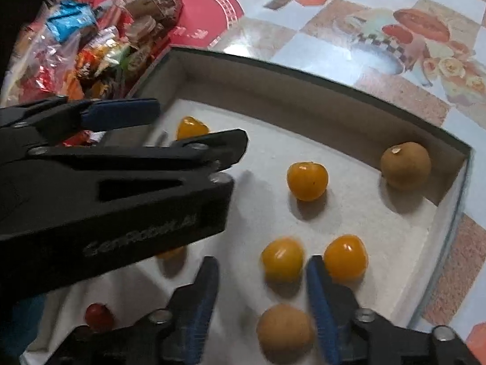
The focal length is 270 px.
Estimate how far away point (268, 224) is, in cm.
15.0
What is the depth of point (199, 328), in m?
0.076
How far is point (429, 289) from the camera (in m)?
0.093
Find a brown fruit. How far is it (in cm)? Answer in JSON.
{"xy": [407, 162], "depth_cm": 12.1}
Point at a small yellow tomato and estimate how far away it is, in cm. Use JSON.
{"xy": [345, 258], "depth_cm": 11.8}
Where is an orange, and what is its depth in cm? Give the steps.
Location: (308, 179)
Opposite edges: (287, 181), (328, 181)
Size in pixels = 328 - 287 = 41 px
True size ~ 2.1 cm
Distance from the camera = focal length * true size / size in pixels = 270 * 2.1 / 41 = 13.8 cm
